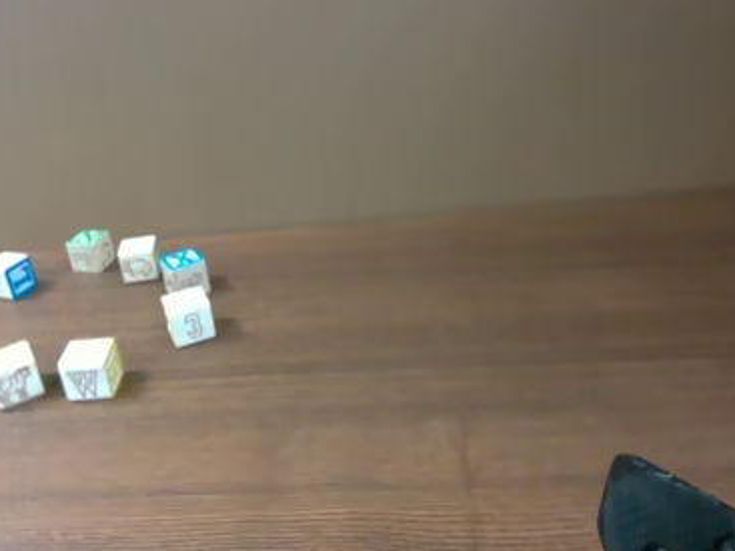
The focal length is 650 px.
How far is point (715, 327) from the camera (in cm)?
42.0
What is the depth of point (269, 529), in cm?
31.6
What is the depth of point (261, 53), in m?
0.571
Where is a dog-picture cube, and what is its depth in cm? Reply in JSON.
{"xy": [189, 317], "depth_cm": 46.3}
